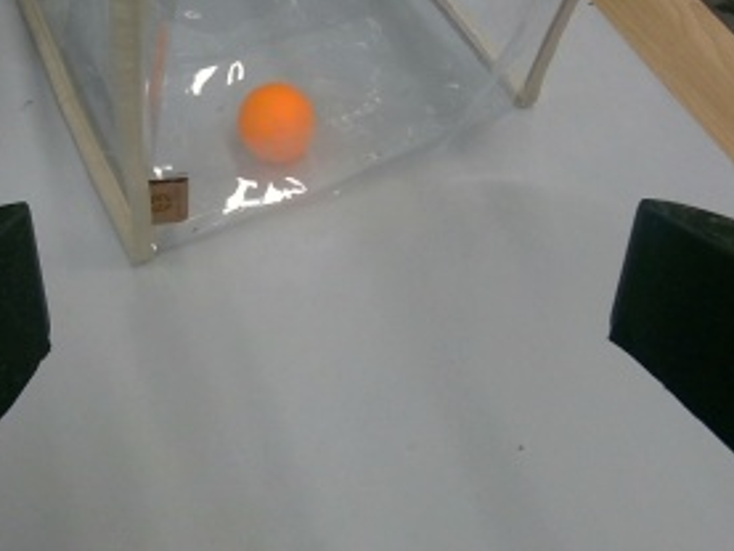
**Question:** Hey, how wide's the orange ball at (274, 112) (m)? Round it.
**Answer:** In reality, the orange ball at (274, 112) is 0.04 m wide.

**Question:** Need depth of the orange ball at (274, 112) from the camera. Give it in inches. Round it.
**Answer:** The orange ball at (274, 112) sits 12 in from the camera.

